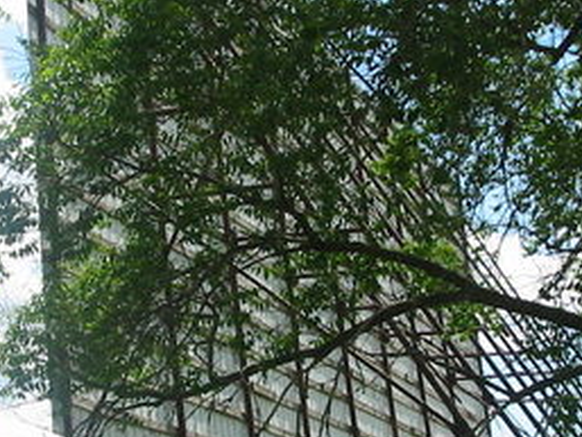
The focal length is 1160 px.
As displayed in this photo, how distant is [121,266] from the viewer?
358 inches

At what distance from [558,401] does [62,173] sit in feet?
14.5

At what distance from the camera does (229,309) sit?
33.3 feet

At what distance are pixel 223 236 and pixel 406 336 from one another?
1816 mm

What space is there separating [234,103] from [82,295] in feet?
7.07

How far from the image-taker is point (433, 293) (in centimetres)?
943

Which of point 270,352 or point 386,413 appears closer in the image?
point 270,352

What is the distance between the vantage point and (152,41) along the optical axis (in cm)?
857

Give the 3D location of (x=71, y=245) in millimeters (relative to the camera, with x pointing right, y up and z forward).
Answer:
(-1832, -227, 9632)

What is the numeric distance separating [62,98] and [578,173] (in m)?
4.15

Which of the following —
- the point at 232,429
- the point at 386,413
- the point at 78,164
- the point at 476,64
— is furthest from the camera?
the point at 386,413

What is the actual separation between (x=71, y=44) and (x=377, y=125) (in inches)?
104

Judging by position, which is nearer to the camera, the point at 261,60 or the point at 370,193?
the point at 261,60

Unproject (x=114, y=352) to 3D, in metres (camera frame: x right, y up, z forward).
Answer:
(-1.35, -1.02, 8.80)

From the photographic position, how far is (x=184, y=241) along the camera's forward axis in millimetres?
9109

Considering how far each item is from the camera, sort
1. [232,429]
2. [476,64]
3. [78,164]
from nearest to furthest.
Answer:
[476,64], [78,164], [232,429]

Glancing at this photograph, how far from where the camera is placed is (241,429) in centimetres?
1470

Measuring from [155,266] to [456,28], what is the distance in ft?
9.63

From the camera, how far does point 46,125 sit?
9.58 meters

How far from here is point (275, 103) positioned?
8.35 m

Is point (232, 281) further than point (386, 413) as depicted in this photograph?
No

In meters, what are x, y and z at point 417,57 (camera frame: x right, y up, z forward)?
(0.84, 1.07, 7.89)

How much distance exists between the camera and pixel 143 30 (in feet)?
28.0
